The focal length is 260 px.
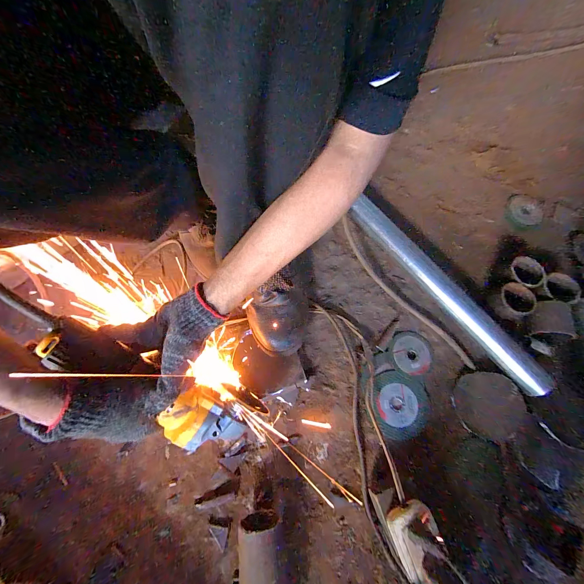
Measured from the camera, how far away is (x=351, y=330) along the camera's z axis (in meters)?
0.477

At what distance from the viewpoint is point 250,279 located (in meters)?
0.285

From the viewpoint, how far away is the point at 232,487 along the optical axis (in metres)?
0.404

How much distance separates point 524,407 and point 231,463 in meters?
0.488

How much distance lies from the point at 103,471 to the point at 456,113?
1070 mm

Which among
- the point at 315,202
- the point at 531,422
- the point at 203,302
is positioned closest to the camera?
the point at 315,202

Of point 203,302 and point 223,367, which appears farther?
point 223,367

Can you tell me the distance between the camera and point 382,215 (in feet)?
1.681

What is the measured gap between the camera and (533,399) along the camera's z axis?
438 millimetres

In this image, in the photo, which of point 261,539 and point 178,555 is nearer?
point 261,539

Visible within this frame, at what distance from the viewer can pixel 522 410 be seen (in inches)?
17.29

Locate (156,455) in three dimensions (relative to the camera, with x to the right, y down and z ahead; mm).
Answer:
(-215, 260, 420)

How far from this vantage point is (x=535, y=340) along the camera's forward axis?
47.2 centimetres

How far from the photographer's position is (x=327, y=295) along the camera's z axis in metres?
0.507

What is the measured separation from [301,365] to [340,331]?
9.5cm

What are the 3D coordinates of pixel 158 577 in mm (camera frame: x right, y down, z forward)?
(-188, 400, 371)

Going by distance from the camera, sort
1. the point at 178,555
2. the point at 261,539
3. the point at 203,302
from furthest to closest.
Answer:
the point at 178,555 → the point at 261,539 → the point at 203,302

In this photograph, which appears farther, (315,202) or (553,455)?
(553,455)

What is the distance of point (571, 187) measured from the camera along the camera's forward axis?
0.570 meters

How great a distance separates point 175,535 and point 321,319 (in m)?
0.394

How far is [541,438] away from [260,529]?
1.497 feet

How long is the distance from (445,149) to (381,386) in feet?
2.050

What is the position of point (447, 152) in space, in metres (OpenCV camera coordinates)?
(0.404, -0.361, 0.686)
